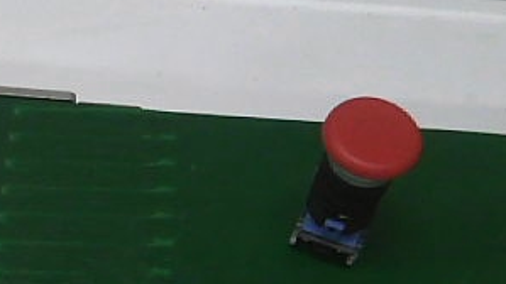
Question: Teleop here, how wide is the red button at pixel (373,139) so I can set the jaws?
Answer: 3.8 cm.

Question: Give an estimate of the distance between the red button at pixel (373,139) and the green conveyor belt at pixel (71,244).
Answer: 14.1 cm.

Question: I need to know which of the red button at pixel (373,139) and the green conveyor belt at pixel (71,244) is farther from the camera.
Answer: The green conveyor belt.

